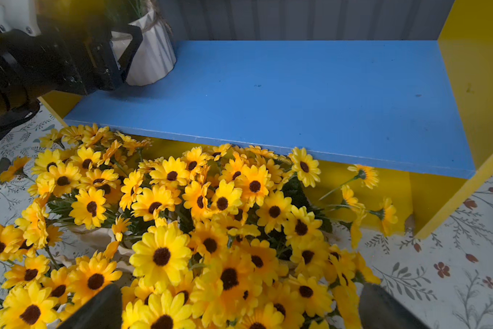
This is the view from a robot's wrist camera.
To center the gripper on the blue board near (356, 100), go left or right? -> Right.
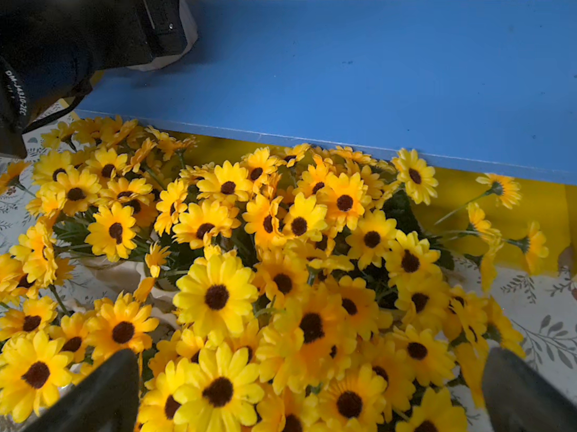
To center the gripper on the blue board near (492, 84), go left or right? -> Right.
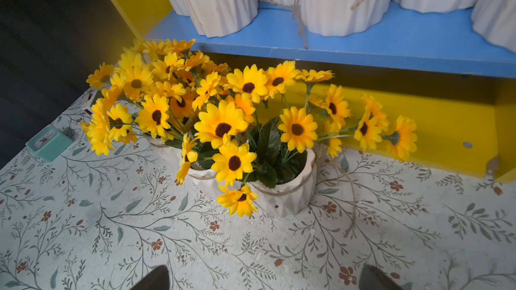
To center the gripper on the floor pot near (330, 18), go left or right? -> Right.
